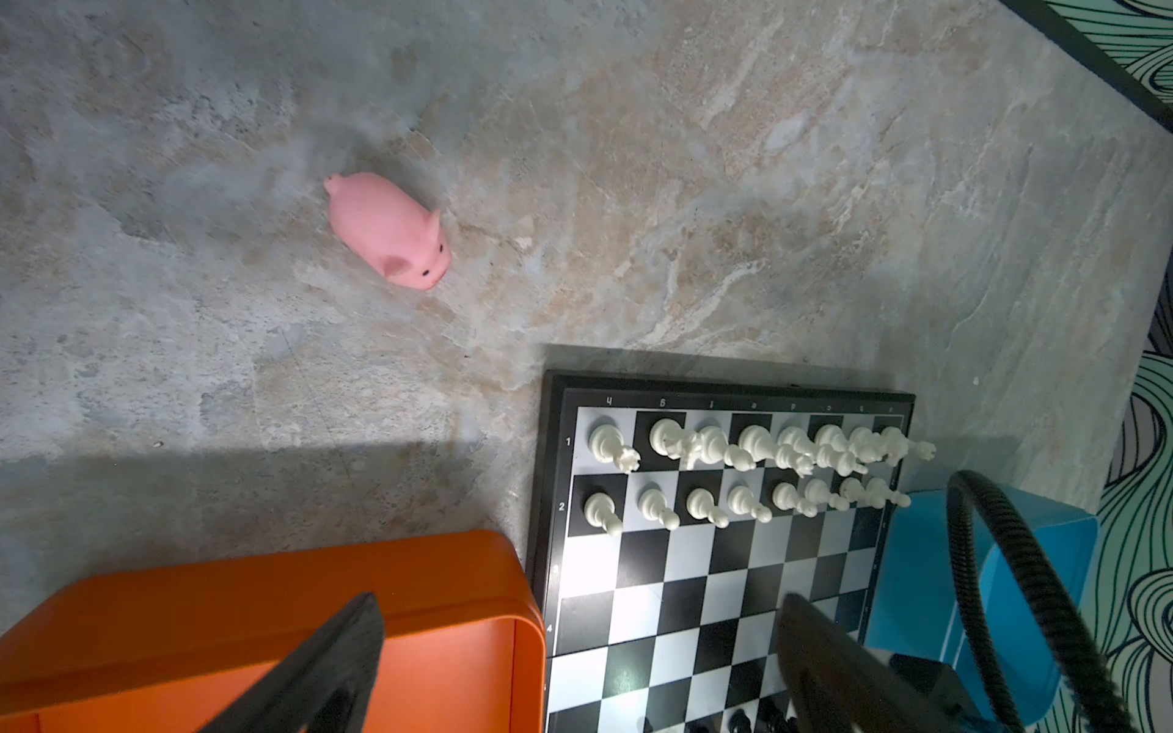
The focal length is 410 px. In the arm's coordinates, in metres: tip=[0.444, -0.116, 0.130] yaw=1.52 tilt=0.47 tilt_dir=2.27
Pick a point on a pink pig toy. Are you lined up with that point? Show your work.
Pink pig toy: at (380, 222)
Spot straight below the gripper: (488, 449)
Offset right in the picture ≈ -0.041 m
Offset up in the picture ≈ 0.094 m
Picture right, in the arm's axes = (cos(yaw), sin(yaw)) = (cos(1.52), sin(1.52)) = (0.051, 0.999)
Picture up, in the arm's axes = (-sin(yaw), cos(yaw)) = (-0.999, 0.051)
Move = offset right × picture right + offset up × picture up = -0.041 × (0.051, 0.999) + 0.094 × (-0.999, 0.051) = (-0.096, -0.036) m
Goal = tip + move = (0.444, -0.116) + (-0.096, -0.036) = (0.348, -0.152) m
Distance to move = √((-0.096)² + (-0.036)²) = 0.103 m
Lined up (within 0.02 m)? 0.103 ≥ 0.02, so no
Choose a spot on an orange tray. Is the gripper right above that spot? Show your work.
Orange tray: at (140, 650)
Spot straight below the gripper: (488, 449)
Offset right in the picture ≈ -0.115 m
Offset up in the picture ≈ -0.034 m
Picture right, in the arm's axes = (cos(yaw), sin(yaw)) = (cos(1.52), sin(1.52)) = (0.051, 0.999)
Picture up, in the arm's axes = (-sin(yaw), cos(yaw)) = (-0.999, 0.051)
Move = offset right × picture right + offset up × picture up = -0.115 × (0.051, 0.999) + (-0.034) × (-0.999, 0.051) = (0.028, -0.117) m
Goal = tip + move = (0.444, -0.116) + (0.028, -0.117) = (0.472, -0.233) m
Distance to move = √(0.028² + (-0.117)²) = 0.120 m
Lined up (within 0.02 m)? 0.120 ≥ 0.02, so no
